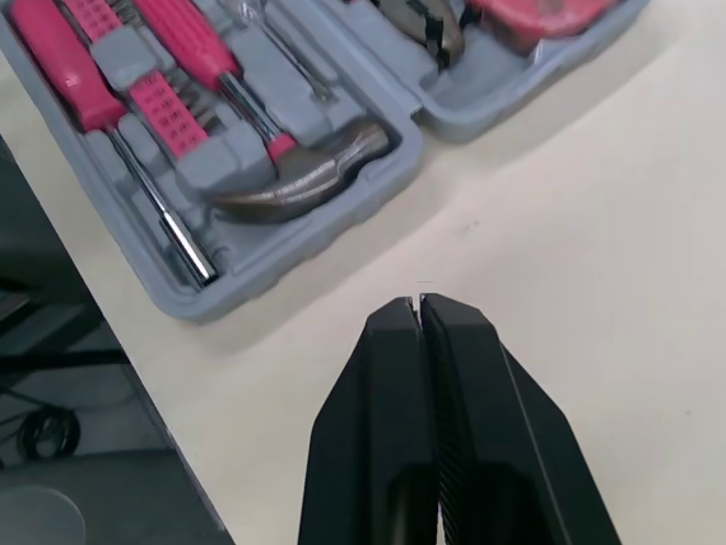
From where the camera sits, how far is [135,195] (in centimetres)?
20.6

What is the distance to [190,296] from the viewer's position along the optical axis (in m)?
0.184

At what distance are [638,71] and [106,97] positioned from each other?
23.5 cm

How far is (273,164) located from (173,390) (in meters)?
0.096

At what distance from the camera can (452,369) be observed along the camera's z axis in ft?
0.228

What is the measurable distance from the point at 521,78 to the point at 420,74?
4.1 centimetres

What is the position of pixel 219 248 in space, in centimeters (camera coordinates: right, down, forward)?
(-5.7, -0.9, 19.6)

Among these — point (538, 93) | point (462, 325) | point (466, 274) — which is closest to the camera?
point (462, 325)

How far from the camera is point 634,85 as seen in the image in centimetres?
21.6

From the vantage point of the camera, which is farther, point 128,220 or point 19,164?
point 19,164

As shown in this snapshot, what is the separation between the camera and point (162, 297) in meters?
0.185

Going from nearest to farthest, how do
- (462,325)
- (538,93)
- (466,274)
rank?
(462,325), (466,274), (538,93)

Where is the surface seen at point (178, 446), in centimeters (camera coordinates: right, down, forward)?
(-6.7, 6.3, 18.1)

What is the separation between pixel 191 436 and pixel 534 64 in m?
0.198

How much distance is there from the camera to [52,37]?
0.228 m

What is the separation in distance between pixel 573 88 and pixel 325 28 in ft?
0.370

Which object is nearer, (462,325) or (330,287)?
(462,325)

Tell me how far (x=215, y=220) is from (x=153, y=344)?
0.054 meters

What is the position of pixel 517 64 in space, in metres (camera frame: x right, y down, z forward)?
(0.067, -0.090, 0.212)

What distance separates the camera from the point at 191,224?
201 mm

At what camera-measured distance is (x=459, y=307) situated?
0.086 m

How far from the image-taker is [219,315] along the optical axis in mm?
190
